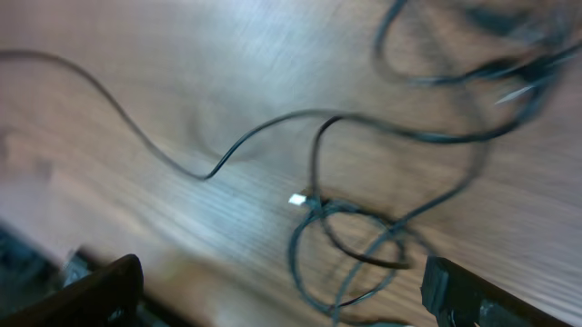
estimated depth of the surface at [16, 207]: 52 cm.
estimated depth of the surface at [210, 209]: 31 cm.
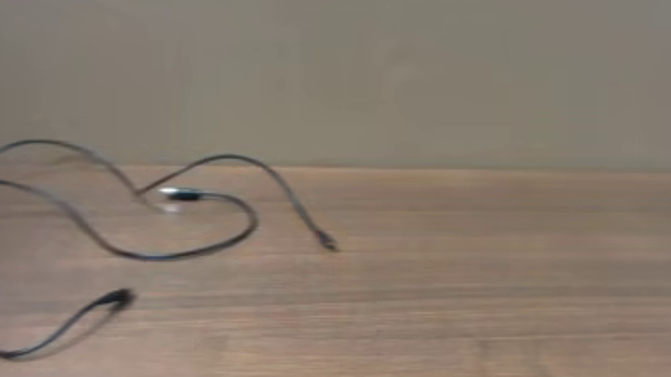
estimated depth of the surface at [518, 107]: 60 cm.
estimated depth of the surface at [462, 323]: 39 cm.
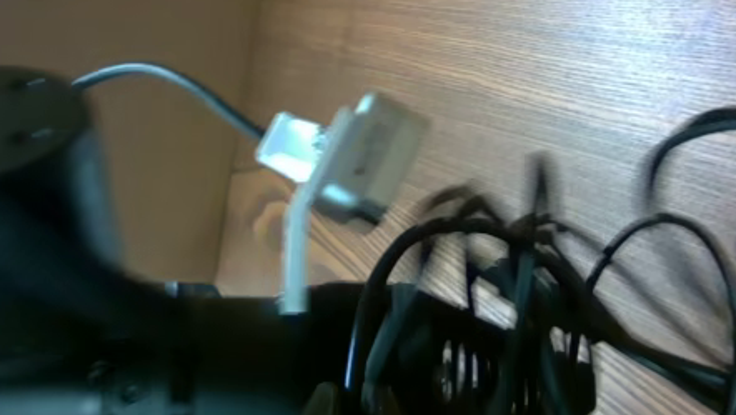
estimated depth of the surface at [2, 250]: 12 cm.
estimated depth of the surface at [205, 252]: 87 cm.
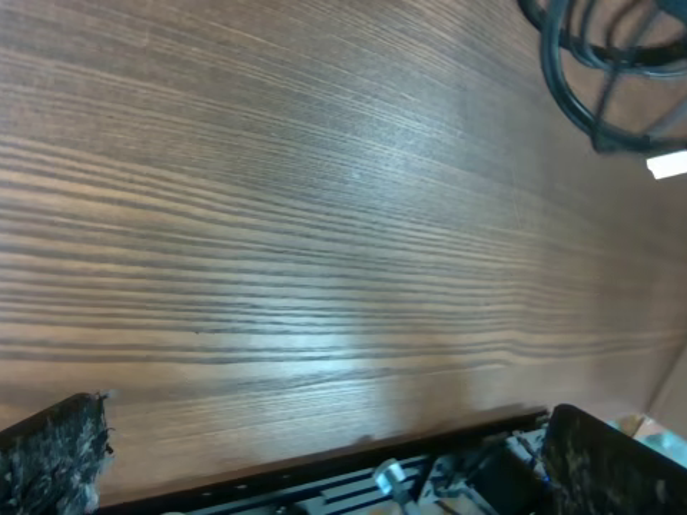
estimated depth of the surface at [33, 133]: 20 cm.
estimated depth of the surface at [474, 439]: 51 cm.
